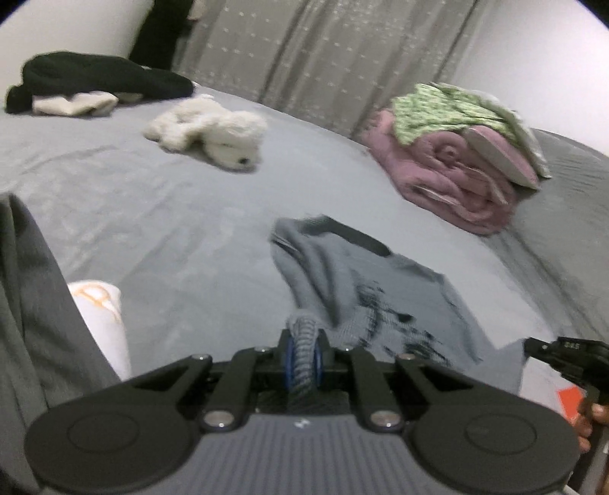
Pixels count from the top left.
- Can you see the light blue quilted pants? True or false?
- False
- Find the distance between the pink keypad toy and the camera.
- Not in frame
- Can you tell how far the spot at pixel (286, 82) is from the camera?
- About 192 centimetres
- Point to a white plush toy, then give the depth in cm.
- (213, 128), 47 centimetres
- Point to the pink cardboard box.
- Not in this picture
